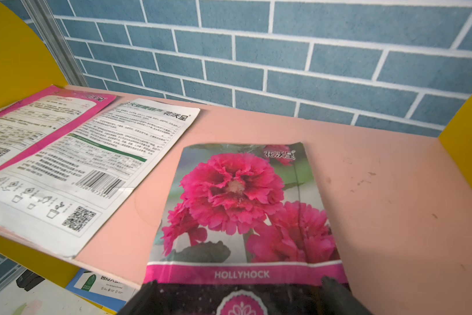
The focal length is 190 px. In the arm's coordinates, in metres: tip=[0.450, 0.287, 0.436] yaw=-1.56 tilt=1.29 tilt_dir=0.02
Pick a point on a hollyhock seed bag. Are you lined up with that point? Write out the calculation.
Hollyhock seed bag: pixel (235, 200)
Going straight down, the gripper lands at: (236, 287)
Offset right in the picture ≈ 0.000 m
Offset up in the picture ≈ 0.049 m
Picture right, in the arm's axes = (cos(yaw), sin(yaw)) = (cos(-1.56), sin(-1.56)) = (0.011, -1.000)
Picture up, in the arm's axes = (-sin(yaw), cos(yaw)) = (1.000, 0.011)
Move = offset right × picture right + offset up × picture up = 0.000 × (0.011, -1.000) + 0.049 × (1.000, 0.011) = (0.049, 0.001) m
Target = tip + move = (0.450, 0.287) + (0.049, 0.001) = (0.499, 0.288) m
Distance to move = √(0.049² + 0.001²) = 0.049 m
Lined up (within 0.02 m)? 0.049 ≥ 0.02, so no
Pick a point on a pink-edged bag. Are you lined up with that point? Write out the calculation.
Pink-edged bag: pixel (15, 122)
Going straight down, the gripper lands at: (236, 287)
Offset right in the picture ≈ -0.249 m
Offset up in the picture ≈ 0.161 m
Picture right, in the arm's axes = (cos(yaw), sin(yaw)) = (cos(-1.56), sin(-1.56)) = (0.011, -1.000)
Picture up, in the arm's axes = (-sin(yaw), cos(yaw)) = (1.000, 0.011)
Move = offset right × picture right + offset up × picture up = -0.249 × (0.011, -1.000) + 0.161 × (1.000, 0.011) = (0.158, 0.251) m
Target = tip + move = (0.450, 0.287) + (0.158, 0.251) = (0.608, 0.538) m
Distance to move = √(0.158² + 0.251²) = 0.297 m
Lined up (within 0.02 m)? 0.297 ≥ 0.02, so no
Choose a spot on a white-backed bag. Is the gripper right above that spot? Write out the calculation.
White-backed bag: pixel (74, 169)
Going straight down, the gripper lands at: (236, 287)
Offset right in the picture ≈ -0.140 m
Offset up in the picture ≈ 0.090 m
Picture right, in the arm's axes = (cos(yaw), sin(yaw)) = (cos(-1.56), sin(-1.56)) = (0.011, -1.000)
Picture up, in the arm's axes = (-sin(yaw), cos(yaw)) = (1.000, 0.011)
Move = offset right × picture right + offset up × picture up = -0.140 × (0.011, -1.000) + 0.090 × (1.000, 0.011) = (0.088, 0.141) m
Target = tip + move = (0.450, 0.287) + (0.088, 0.141) = (0.538, 0.428) m
Distance to move = √(0.088² + 0.141²) = 0.166 m
Lined up (within 0.02 m)? 0.166 ≥ 0.02, so no
